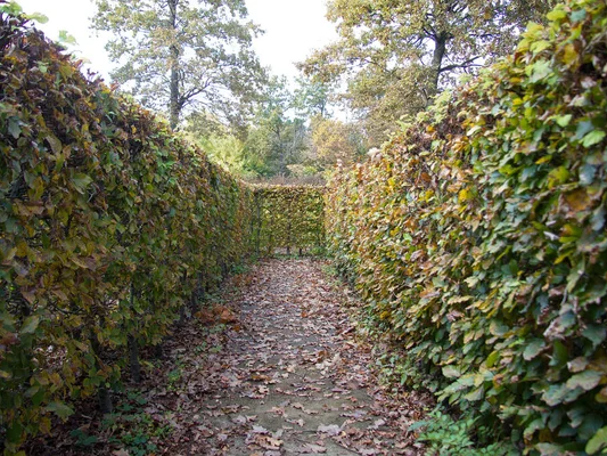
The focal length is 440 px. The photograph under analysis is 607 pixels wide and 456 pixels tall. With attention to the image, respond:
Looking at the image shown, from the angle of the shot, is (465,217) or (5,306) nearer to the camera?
(5,306)

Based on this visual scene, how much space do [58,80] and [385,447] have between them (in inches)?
136

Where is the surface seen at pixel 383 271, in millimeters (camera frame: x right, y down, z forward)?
(953, 526, 5257)

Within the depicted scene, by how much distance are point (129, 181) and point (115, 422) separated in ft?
6.45

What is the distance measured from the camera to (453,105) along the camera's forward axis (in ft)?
11.9

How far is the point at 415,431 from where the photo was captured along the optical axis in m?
3.49

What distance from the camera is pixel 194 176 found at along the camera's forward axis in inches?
238

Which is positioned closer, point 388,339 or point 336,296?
point 388,339

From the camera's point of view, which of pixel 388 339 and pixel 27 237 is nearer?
pixel 27 237

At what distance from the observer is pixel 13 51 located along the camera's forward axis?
7.27ft

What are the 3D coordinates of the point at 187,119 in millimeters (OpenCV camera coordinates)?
(-5941, -5554, 22049)

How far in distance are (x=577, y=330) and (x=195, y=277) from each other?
18.1ft

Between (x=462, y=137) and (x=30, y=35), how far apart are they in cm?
288

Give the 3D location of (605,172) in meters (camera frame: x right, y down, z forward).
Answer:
(1.21, -0.22, 1.78)

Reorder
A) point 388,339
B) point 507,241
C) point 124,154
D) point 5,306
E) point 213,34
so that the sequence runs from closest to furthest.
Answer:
point 5,306, point 507,241, point 124,154, point 388,339, point 213,34

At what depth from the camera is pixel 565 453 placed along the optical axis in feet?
6.08

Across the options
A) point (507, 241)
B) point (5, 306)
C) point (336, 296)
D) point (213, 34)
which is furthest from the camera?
point (213, 34)

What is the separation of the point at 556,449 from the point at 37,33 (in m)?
3.39

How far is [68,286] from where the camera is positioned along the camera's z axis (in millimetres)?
2643

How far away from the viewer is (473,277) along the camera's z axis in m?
2.89

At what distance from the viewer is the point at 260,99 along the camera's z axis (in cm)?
2325

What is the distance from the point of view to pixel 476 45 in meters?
17.7

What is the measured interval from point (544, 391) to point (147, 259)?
3.51 metres
